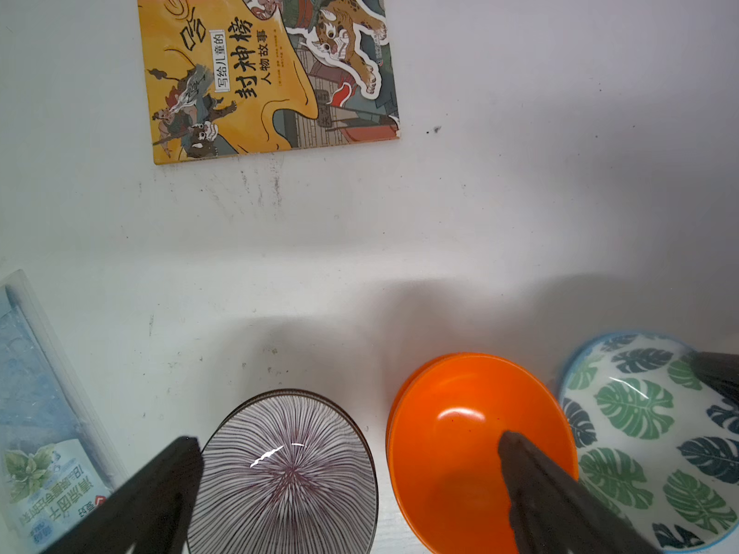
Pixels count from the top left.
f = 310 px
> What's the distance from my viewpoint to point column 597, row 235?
301 millimetres
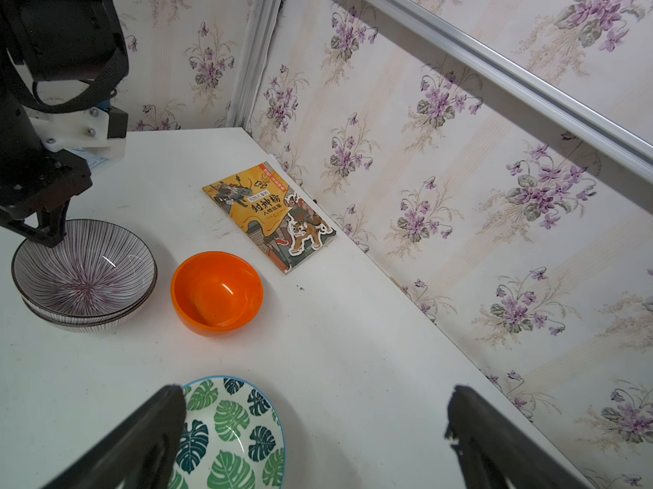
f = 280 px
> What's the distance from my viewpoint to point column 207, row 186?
526 millimetres
